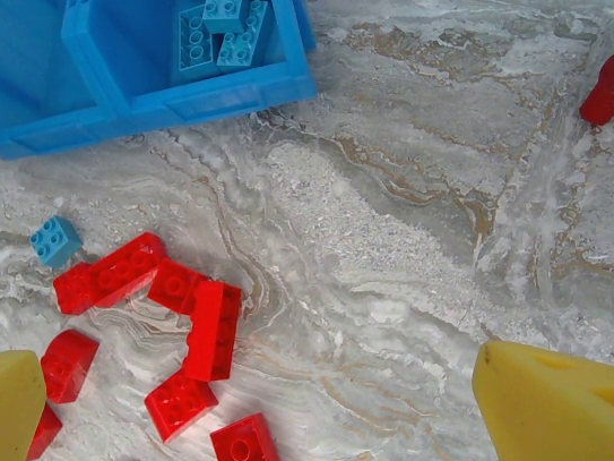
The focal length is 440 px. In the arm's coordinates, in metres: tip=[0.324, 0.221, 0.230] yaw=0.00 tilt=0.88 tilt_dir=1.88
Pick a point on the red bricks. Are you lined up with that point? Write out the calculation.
Red bricks: pixel (173, 301)
Where the gripper would land if lowered straight down: (378, 372)
Error right in the image ≈ -0.135 m
Error up in the image ≈ 0.051 m
Image right, in the arm's axes = (cos(yaw), sin(yaw)) = (cos(0.00), sin(0.00)) = (1.000, 0.000)
Image up, in the arm's axes = (-sin(yaw), cos(yaw)) = (0.000, 1.000)
Move = error right × image right + error up × image up = -0.135 × (1.000, 0.000) + 0.051 × (0.000, 1.000) = (-0.135, 0.051) m
Goal = tip + move = (0.324, 0.221) + (-0.135, 0.051) = (0.189, 0.272) m
Length of the move = √((-0.135)² + 0.051²) = 0.144 m
Lined up (within 0.02 m)? 0.144 ≥ 0.02, so no
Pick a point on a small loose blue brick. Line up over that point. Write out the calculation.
Small loose blue brick: pixel (55, 239)
Where the gripper would land if lowered straight down: (378, 372)
Error right in the image ≈ -0.252 m
Error up in the image ≈ 0.112 m
Image right, in the arm's axes = (cos(yaw), sin(yaw)) = (cos(0.00), sin(0.00)) = (1.000, 0.000)
Image up, in the arm's axes = (-sin(yaw), cos(yaw)) = (0.000, 1.000)
Move = error right × image right + error up × image up = -0.252 × (1.000, 0.000) + 0.112 × (0.000, 1.000) = (-0.252, 0.112) m
Goal = tip + move = (0.324, 0.221) + (-0.252, 0.112) = (0.072, 0.333) m
Length of the move = √((-0.252)² + 0.112²) = 0.276 m
Lined up before the move (within 0.02 m)? 0.276 ≥ 0.02, so no
